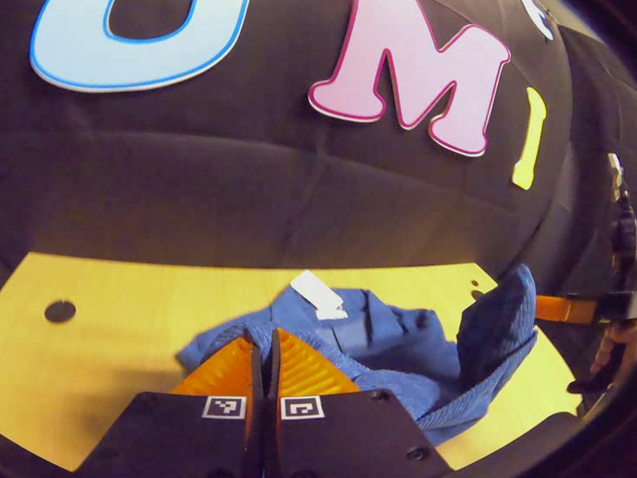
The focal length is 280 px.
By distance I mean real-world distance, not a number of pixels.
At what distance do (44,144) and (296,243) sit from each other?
499mm

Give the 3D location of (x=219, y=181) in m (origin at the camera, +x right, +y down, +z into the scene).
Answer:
(-0.150, -0.100, 0.394)

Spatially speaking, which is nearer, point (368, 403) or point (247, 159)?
point (368, 403)

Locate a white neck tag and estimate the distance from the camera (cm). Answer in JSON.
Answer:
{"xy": [317, 295], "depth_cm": 47.7}

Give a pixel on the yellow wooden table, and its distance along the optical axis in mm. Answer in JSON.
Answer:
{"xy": [117, 328], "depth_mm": 304}

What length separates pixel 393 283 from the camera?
1.993 ft

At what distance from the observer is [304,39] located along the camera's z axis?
27.5 centimetres

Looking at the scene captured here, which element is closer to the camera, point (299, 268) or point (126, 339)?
point (126, 339)

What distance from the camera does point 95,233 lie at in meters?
0.38

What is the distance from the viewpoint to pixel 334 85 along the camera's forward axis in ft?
1.09

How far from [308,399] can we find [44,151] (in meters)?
0.49

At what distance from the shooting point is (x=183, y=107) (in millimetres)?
296

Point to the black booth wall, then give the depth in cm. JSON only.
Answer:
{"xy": [246, 173], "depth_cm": 39.8}

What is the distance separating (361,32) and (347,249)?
18.23 inches

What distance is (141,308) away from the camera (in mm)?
355

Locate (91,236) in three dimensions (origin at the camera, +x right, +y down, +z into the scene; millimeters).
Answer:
(-407, -2, 377)

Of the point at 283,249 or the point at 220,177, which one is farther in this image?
the point at 283,249

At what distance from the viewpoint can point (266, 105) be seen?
0.33 m

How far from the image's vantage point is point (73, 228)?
351 mm

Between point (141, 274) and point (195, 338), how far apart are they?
0.630 ft

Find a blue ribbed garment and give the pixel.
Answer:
(393, 346)
